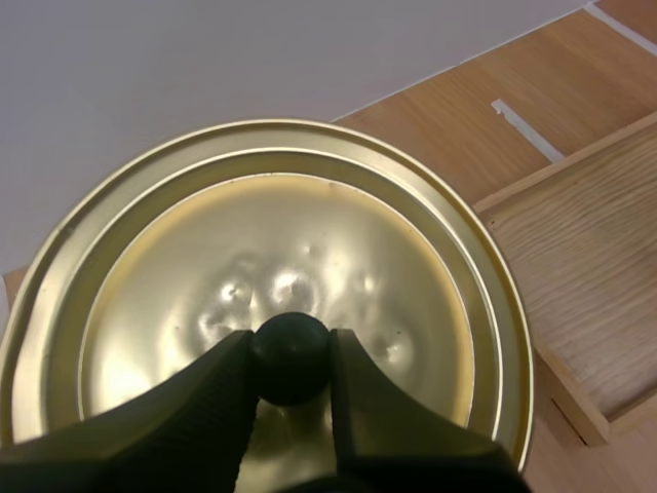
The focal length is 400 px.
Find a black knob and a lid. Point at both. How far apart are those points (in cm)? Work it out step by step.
Black knob: at (291, 343), depth ≈ 11.5 cm
Lid: at (242, 223), depth ≈ 15.6 cm
Offset across the image ≈ 4.4 cm
Depth offset = 15.6 - 11.5 = 4.1 cm
Straight-line distance = √(offset across the image² + depth offset²) = √(4.4² + 4.1²) = 6.0 cm
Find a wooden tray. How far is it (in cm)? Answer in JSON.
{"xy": [573, 226], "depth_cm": 28.7}
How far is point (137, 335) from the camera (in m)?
0.142
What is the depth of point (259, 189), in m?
0.160
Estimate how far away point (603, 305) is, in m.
0.258
